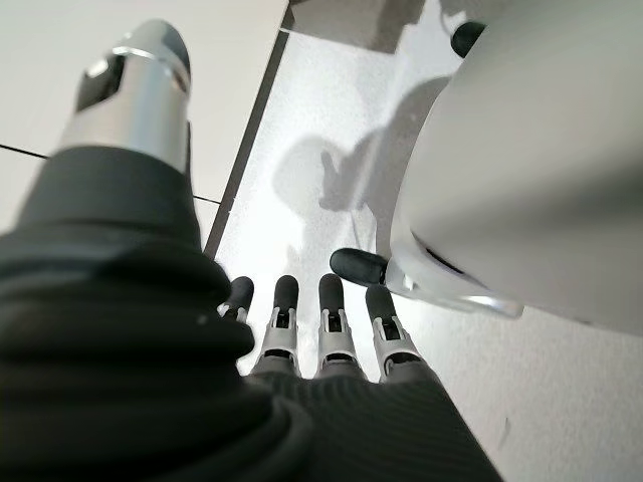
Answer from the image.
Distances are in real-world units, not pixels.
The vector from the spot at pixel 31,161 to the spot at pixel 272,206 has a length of 41 cm.
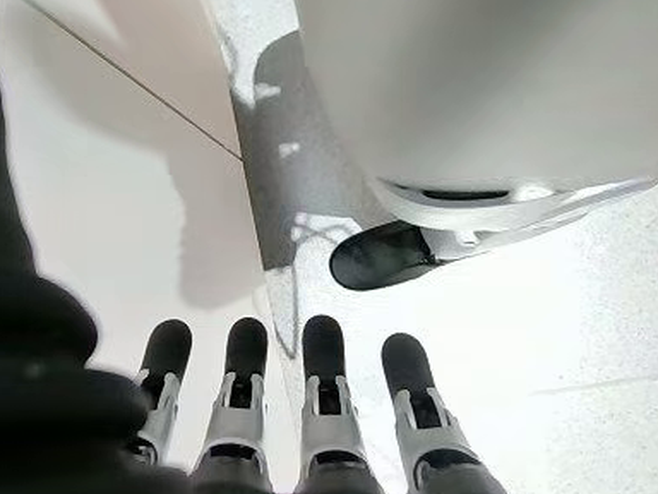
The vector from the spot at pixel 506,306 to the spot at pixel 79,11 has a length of 50 cm.
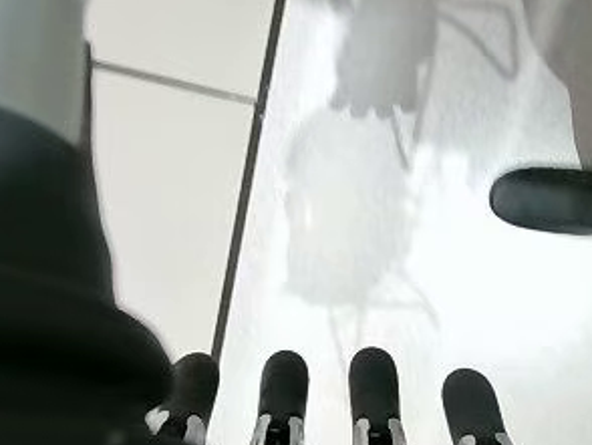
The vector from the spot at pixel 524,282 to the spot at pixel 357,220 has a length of 18 cm.
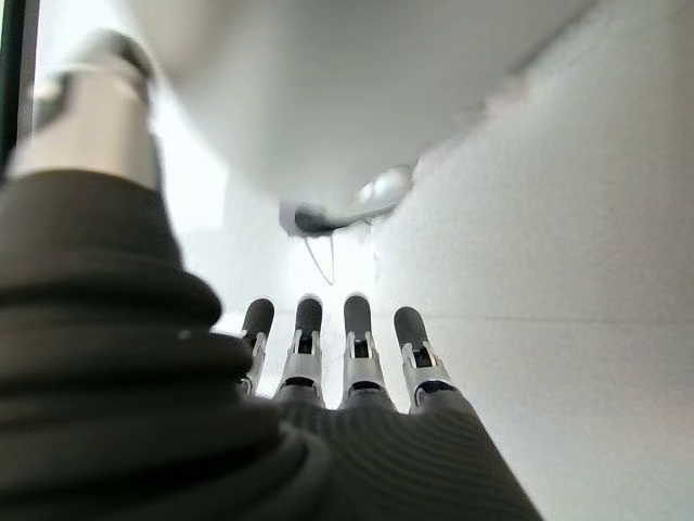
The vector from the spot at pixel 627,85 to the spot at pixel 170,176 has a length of 74 cm.
